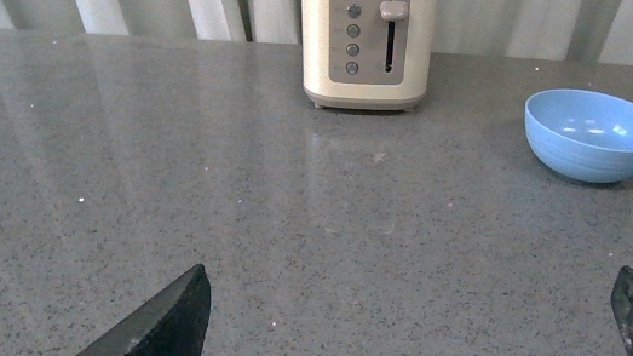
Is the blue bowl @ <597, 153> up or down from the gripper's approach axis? Move the gripper down.
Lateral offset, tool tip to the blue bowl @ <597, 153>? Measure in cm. Estimate: 19.8 centimeters right.
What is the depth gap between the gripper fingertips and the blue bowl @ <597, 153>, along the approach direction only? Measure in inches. Close to 11.8 inches.
